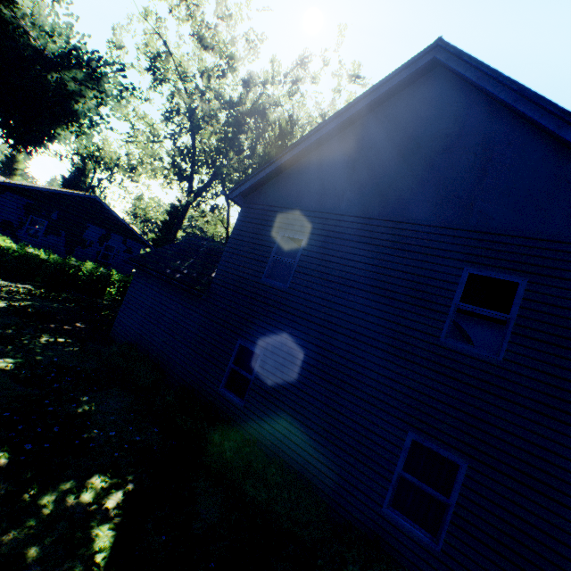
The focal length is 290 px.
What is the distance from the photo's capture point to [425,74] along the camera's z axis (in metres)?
7.48

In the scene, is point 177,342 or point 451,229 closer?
point 451,229

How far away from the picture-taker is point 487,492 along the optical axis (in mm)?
4840

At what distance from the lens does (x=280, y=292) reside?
8211 millimetres

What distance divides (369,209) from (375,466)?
588 centimetres

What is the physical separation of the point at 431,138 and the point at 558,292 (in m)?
4.37

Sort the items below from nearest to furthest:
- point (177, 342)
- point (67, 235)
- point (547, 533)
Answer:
point (547, 533), point (177, 342), point (67, 235)

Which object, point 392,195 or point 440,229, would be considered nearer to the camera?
point 440,229

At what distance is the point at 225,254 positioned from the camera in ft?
32.4

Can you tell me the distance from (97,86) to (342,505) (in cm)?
2744

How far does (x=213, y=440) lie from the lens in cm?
666

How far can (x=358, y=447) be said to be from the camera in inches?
240

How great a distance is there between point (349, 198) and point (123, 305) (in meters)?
10.6

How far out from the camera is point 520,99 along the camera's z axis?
5.64 meters

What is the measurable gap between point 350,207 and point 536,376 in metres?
5.27

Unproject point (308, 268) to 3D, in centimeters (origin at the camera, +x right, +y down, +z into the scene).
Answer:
(63, -46, 791)

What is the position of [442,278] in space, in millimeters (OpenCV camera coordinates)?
(3318, -142, 6051)

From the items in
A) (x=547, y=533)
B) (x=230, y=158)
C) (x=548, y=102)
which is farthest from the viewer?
(x=230, y=158)

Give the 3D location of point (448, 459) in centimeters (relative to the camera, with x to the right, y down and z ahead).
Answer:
(314, 336, 550)

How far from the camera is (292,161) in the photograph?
905cm

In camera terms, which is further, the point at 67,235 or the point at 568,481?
the point at 67,235

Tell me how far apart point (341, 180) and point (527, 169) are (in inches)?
161

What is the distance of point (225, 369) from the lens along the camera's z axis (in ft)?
28.1
